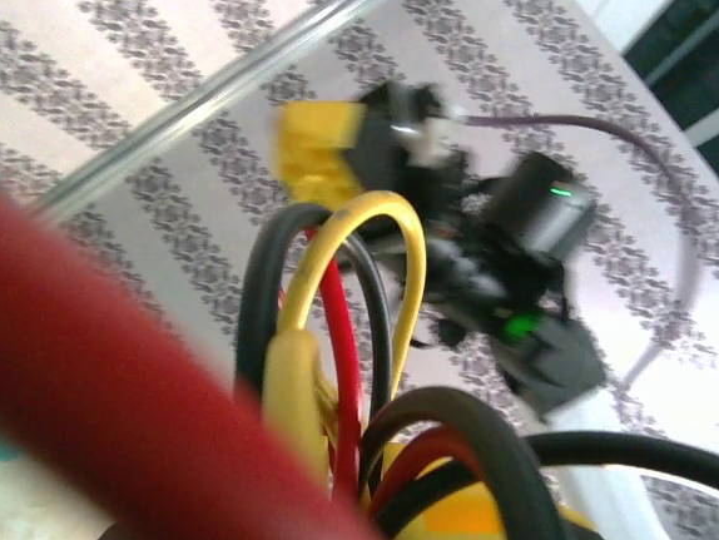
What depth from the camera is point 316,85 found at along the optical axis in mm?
806

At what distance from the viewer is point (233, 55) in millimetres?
766

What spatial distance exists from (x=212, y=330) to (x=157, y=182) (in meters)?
0.259

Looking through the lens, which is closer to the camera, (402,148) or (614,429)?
(402,148)

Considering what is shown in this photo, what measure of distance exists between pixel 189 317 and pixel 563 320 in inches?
23.81

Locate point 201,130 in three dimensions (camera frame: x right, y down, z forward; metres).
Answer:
(-0.259, -0.227, 0.806)

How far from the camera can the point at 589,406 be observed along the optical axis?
1.135 feet

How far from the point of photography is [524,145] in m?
0.782

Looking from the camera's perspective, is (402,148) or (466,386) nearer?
(402,148)

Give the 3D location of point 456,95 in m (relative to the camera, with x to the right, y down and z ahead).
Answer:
(0.154, -0.277, 0.795)

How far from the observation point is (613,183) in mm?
769

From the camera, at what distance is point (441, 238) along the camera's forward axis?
258 millimetres

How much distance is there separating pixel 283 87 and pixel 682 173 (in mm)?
638

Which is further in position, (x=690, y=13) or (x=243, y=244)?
(x=690, y=13)

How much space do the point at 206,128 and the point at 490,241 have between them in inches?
24.50

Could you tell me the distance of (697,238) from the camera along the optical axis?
2.479 ft

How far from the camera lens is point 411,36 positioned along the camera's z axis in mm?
807
